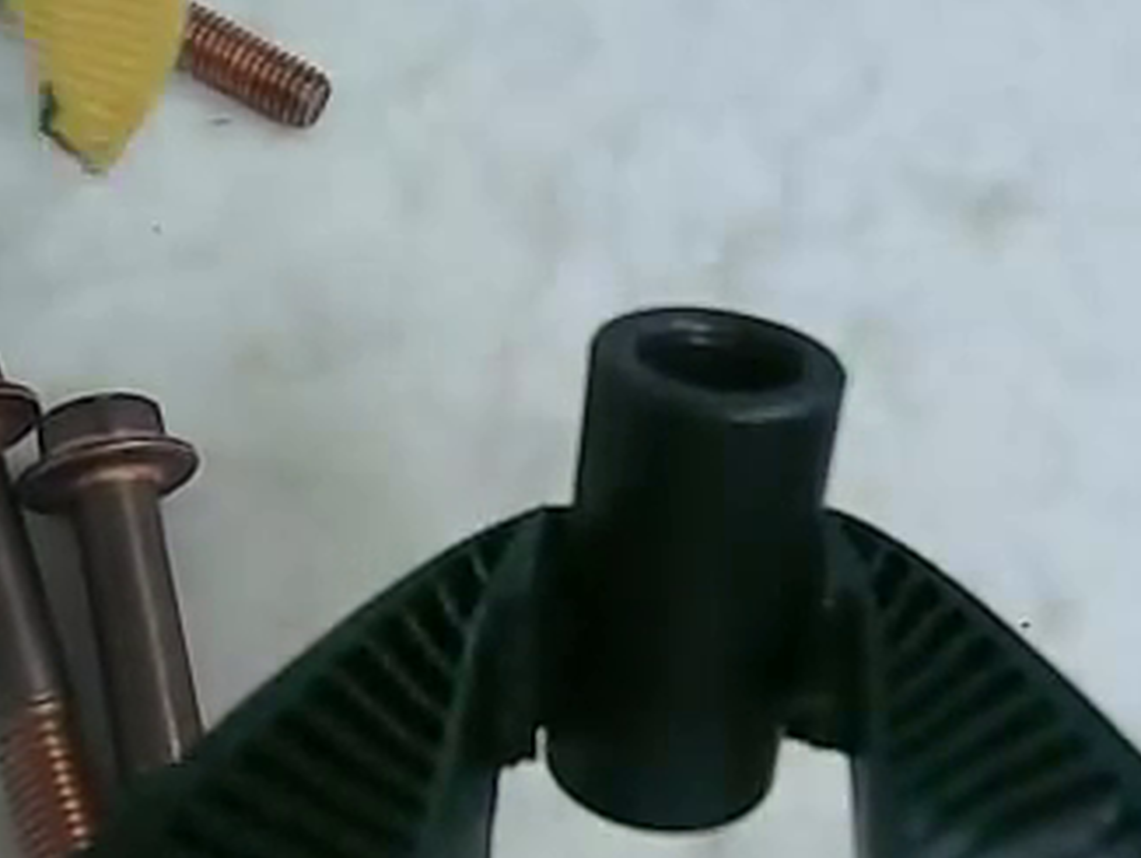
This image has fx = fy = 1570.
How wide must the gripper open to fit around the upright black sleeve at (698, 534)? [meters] ~0.021m
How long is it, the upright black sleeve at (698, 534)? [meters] ~0.042m
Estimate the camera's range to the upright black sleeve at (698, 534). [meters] ~0.118m
